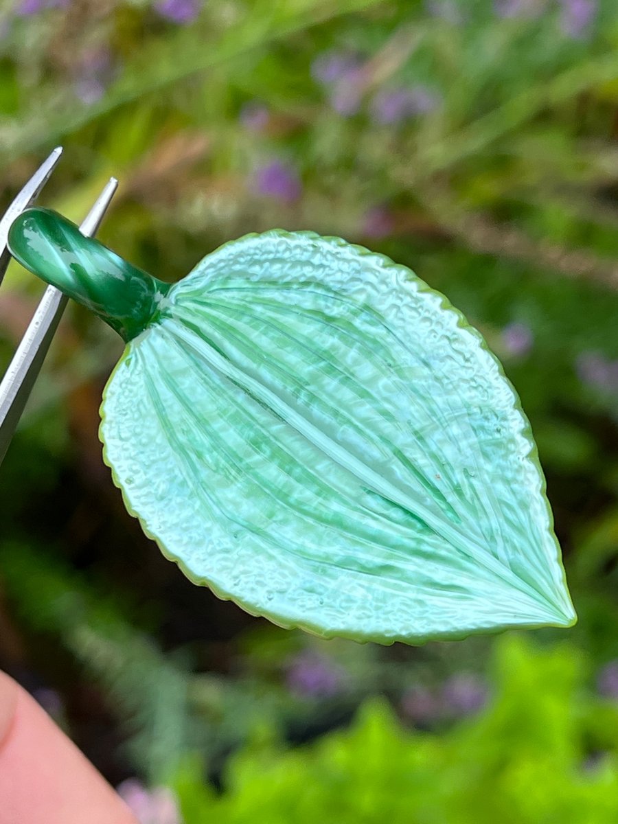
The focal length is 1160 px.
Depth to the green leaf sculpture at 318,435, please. about 90 mm
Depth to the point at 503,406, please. about 88 mm
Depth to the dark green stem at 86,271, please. about 91 mm
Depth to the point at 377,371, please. about 91 mm
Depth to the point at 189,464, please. about 90 mm
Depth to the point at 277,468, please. about 89 mm
